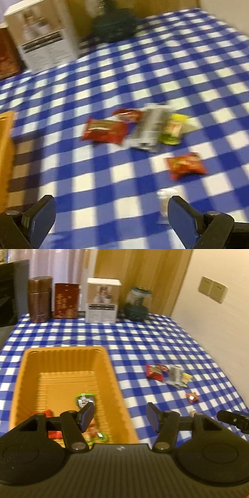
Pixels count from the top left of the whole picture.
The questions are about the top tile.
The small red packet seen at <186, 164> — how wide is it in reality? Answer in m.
0.026 m

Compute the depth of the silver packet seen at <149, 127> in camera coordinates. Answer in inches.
14.2 in

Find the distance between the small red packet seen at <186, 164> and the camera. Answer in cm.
30.3 cm

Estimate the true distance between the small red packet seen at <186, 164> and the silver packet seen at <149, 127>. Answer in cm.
8.3 cm

